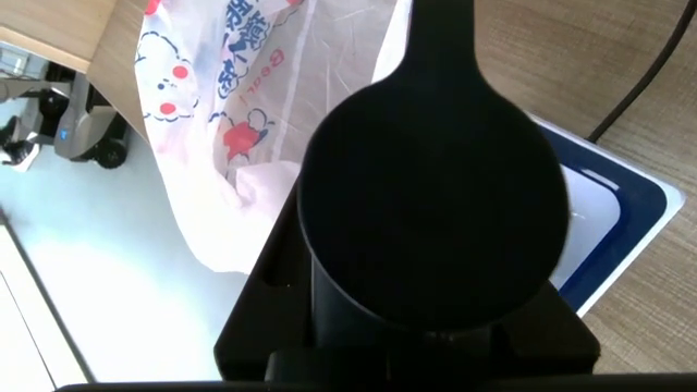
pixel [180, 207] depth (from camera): 29.2 cm
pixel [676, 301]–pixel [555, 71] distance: 15.0 cm
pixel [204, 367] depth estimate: 126.8 cm
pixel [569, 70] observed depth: 22.4 cm
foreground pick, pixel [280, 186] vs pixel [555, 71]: Pixel [555, 71]
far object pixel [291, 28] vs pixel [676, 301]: Pixel [291, 28]
